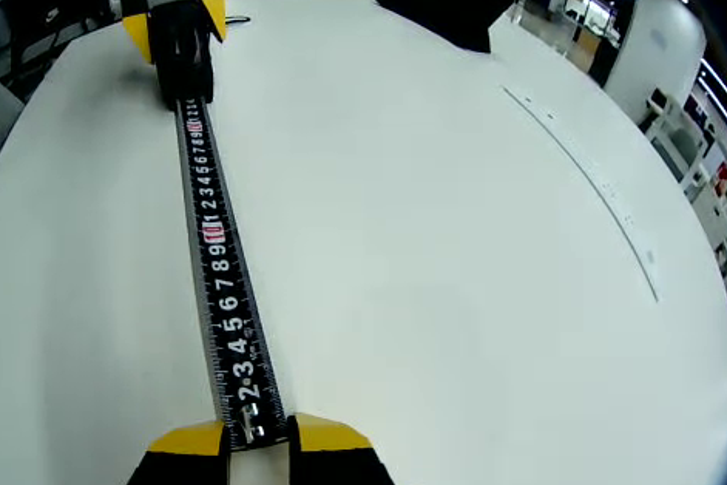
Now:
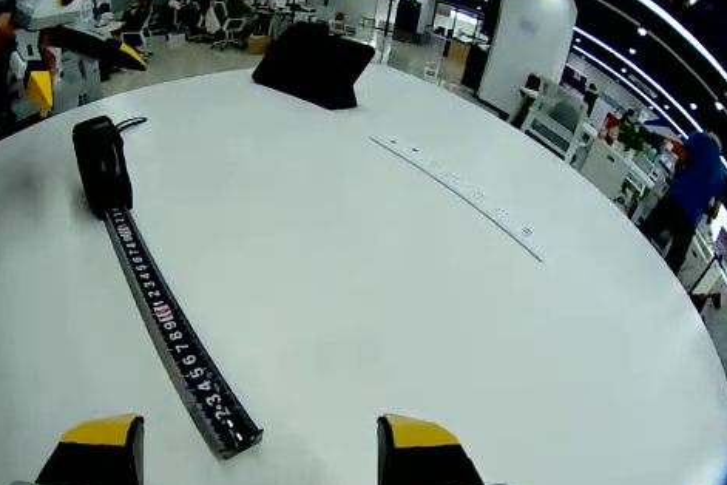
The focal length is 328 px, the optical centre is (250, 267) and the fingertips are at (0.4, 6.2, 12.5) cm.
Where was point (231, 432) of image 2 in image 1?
[250, 424]
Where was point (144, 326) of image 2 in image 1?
[187, 245]
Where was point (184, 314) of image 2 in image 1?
[239, 239]
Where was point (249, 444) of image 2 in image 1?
[269, 444]
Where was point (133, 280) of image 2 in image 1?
[188, 184]
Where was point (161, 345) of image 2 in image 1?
[198, 273]
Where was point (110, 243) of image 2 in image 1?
[175, 139]
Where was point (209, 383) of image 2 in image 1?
[244, 344]
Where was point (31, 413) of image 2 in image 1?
[45, 331]
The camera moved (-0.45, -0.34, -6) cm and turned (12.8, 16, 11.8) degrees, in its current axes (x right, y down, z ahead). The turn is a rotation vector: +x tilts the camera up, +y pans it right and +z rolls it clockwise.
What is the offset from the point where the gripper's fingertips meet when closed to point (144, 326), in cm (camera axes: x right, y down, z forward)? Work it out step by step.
Same point in image 1: (187, 245)
Lens distortion: too large to triangulate
Estimated depth ~ 21.8 cm
Right of the camera ~ -7.4 cm
Down from the camera ~ 4.1 cm
Offset = (right, down, depth) - fingertips = (-7.4, 4.1, 21.8) - (0.4, 6.2, 12.5) = (-7.8, -2.1, 9.3) cm
Between the fingers? no
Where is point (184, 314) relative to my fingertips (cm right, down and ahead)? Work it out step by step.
Same point in image 1: (239, 239)
Lens distortion: small
With the camera's turn undone = (239, 239) rotated by (-12.8, -16, -11.8) degrees = (146, 326)
Shift in x = 146 - 184 = -38 px
Pixels from centre = 146 - 250 = -104 px
Depth = (focal length * move right - pixels from centre * move ahead) / shift = (328 * (-0.45) - (-104) * (-6)) / (-38) = (-147.6 - 624) / (-38) = -771.6 / (-38) = 20.3 cm
Right of the camera = (x - centre x) * depth / focal length = (184 - 250) * 20.3 / 328 = -4.1 cm
Down from the camera = (y - centre y) * depth / focal length = (314 - 267) * 20.3 / 328 = 2.9 cm
Offset = (right, down, depth) - fingertips = (-4.1, 2.9, 20.3) - (0.4, 6.2, 12.5) = (-4.5, -3.3, 7.8) cm
Between the fingers? no
